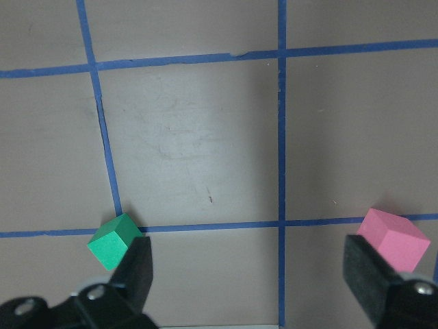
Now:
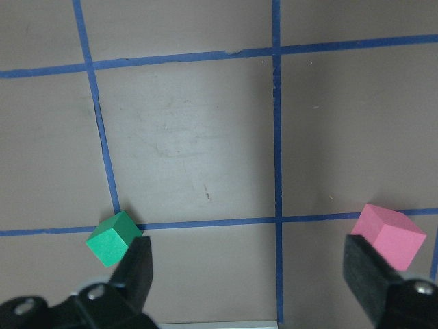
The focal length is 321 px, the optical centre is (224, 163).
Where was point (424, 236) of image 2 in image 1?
[428, 242]
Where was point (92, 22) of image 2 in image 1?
[96, 22]
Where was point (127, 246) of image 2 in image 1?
[128, 247]
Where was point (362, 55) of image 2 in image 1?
[368, 58]
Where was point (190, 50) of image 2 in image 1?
[195, 52]
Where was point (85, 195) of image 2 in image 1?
[86, 197]
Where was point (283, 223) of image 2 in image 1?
[286, 227]
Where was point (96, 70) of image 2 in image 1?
[99, 71]
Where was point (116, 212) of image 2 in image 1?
[117, 215]
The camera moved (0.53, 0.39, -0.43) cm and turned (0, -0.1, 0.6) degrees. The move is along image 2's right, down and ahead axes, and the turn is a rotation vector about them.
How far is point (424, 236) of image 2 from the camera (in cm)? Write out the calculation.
In image 1: (428, 242)
Lens distortion: small
With the camera's turn undone = (428, 242) rotated by (0, 0.1, -0.6) degrees = (430, 240)
Parallax in x = 430 − 424 = 6 px, too small to triangulate
Depth ≈ 41.5 cm
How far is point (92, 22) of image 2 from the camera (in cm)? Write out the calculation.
In image 1: (96, 22)
Lens distortion: small
With the camera's turn undone = (96, 22) rotated by (0, 0.1, -0.6) degrees = (95, 23)
Parallax in x = 95 − 92 = 3 px, too small to triangulate
Depth ≈ 40.0 cm
